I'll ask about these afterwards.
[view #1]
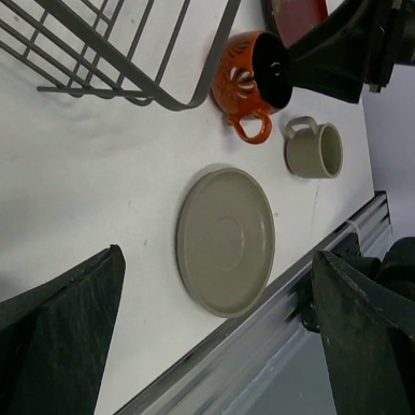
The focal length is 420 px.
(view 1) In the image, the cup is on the right.
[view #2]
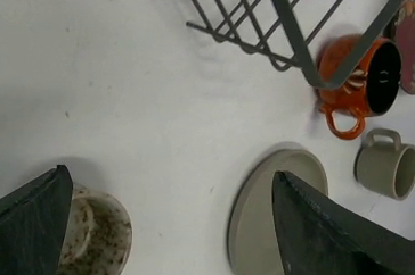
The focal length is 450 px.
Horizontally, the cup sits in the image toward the right.
